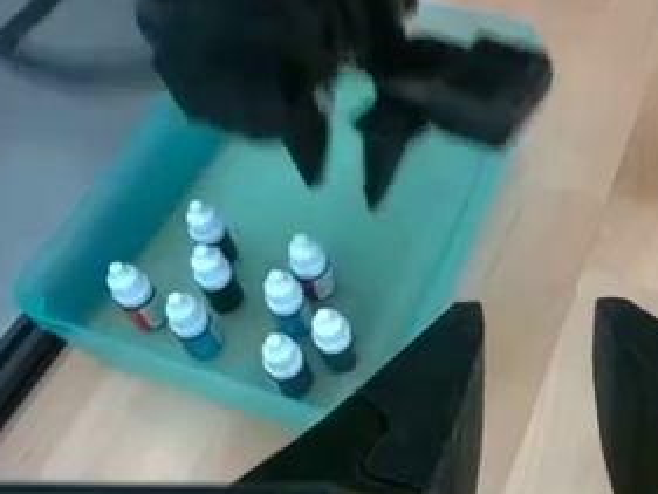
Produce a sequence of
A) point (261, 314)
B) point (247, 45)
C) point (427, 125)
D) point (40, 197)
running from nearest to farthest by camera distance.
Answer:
point (247, 45)
point (427, 125)
point (261, 314)
point (40, 197)

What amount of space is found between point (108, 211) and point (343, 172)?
135mm

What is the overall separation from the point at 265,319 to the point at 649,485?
34.8 cm

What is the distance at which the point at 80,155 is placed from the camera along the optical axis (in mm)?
1706

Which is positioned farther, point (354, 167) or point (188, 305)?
point (354, 167)

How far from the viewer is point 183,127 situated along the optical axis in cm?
45.6

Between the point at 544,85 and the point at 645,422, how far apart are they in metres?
0.222

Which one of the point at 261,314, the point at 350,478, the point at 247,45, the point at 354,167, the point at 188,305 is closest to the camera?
the point at 350,478

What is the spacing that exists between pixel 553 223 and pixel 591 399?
0.108 meters

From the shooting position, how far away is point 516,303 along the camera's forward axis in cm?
40.2

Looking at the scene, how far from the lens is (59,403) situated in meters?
0.417

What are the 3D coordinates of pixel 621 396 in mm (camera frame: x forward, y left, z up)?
(92, -37, -19)

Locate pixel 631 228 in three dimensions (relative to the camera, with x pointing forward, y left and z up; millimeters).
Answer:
(415, -174, 10)

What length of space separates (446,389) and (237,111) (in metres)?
0.210

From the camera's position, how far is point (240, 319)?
0.426 m

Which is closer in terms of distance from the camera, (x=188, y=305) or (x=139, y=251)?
(x=188, y=305)

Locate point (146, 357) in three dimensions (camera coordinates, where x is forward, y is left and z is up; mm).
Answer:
(370, 80, -49)

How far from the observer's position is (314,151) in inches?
14.92

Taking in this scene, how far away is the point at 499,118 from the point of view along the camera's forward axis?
271mm

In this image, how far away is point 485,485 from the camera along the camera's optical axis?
0.353m

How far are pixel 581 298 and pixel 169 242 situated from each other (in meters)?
0.236

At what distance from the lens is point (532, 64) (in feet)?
0.917

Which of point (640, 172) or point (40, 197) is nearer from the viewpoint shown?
point (640, 172)
